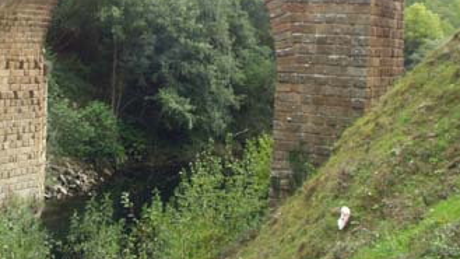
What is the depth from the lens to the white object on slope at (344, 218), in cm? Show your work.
Edge pixels: (346, 205), (341, 230)
Real size across the line of sight: about 21.2 cm
Size in the image = sqrt((346 - 341)^2 + (230 - 205)^2) = 25 px
Focal length: about 760 px
Distance from the camera = focal length * real size / size in the image = 760 * 21.2 / 25 = 644.5 cm
